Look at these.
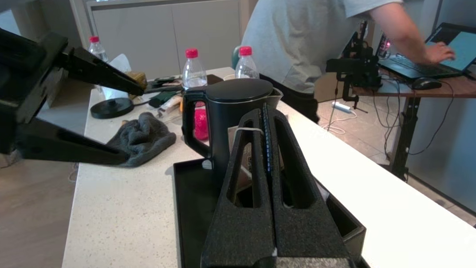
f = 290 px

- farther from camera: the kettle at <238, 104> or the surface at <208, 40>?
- The surface at <208, 40>.
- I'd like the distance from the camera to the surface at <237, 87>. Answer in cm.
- 50.9 cm.
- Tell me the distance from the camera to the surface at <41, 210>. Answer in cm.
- 184.7 cm.
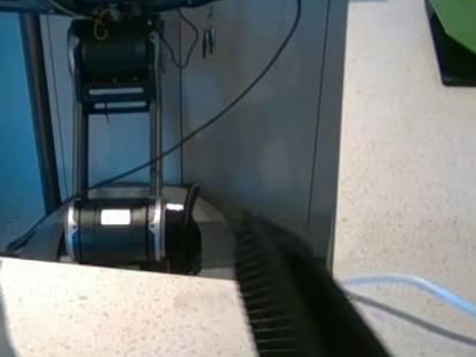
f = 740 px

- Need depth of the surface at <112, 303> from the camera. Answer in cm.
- 52.9 cm.
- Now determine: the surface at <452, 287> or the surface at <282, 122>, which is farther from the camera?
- The surface at <282, 122>.
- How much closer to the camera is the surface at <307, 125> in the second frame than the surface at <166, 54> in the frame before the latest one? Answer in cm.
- 58.4 cm.
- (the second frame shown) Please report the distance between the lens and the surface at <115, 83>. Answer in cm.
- 129.5 cm.
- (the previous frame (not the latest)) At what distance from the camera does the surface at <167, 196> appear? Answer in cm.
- 56.4 cm.
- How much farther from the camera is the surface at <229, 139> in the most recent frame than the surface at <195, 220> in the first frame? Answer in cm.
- 110.6 cm.
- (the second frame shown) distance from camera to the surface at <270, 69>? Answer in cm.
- 152.6 cm.
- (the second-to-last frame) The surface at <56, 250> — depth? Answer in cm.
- 154.0 cm.
